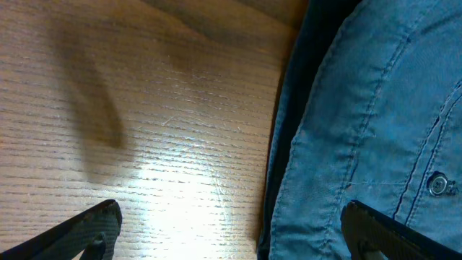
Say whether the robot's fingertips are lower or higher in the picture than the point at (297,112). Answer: Lower.
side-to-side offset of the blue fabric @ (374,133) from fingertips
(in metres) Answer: Right: 0.085 metres.
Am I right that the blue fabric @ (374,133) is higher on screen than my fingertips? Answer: Yes.
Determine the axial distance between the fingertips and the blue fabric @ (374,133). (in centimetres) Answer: 5.3 centimetres.
